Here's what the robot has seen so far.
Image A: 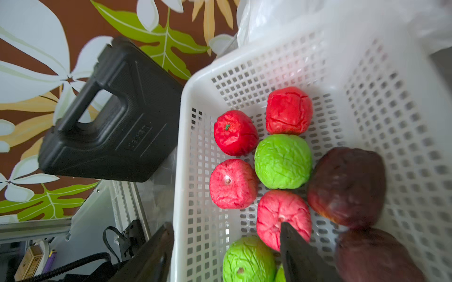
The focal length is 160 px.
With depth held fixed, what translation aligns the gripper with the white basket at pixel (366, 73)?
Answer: 15.9 centimeters right; 7.2 centimeters up
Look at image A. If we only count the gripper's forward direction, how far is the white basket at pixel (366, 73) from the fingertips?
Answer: 13.0 centimeters
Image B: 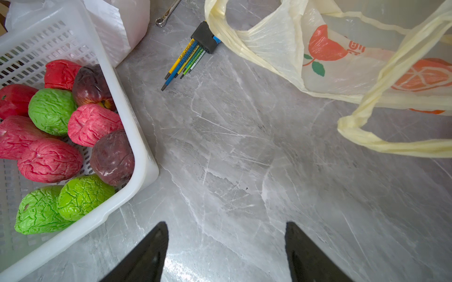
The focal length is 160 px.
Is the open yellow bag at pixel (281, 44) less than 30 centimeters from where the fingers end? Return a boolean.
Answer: true
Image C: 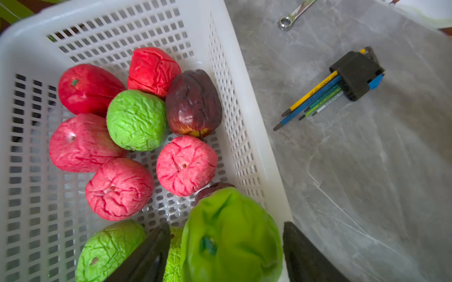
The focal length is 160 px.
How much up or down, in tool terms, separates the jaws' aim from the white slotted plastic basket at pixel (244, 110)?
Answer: 4.8 centimeters up
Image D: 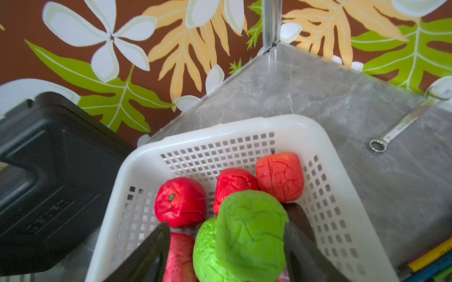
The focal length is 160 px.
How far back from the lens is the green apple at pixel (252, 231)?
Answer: 11.5 centimeters
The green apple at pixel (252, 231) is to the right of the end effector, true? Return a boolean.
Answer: true
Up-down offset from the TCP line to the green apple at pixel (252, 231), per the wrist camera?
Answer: 1.9 centimeters down
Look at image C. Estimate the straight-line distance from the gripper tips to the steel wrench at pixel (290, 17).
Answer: 32.2 centimeters
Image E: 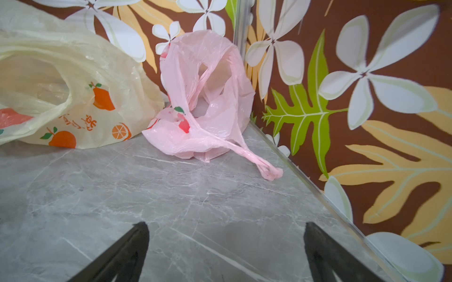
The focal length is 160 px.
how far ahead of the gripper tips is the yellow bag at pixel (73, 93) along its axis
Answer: 15.5 centimeters
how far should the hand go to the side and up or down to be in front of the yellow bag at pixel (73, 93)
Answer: 20.8 centimeters left; 4.6 centimeters up
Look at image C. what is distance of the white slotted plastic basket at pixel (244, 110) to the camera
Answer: 13.9 centimeters
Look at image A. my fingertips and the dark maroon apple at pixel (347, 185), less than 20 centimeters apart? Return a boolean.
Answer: true
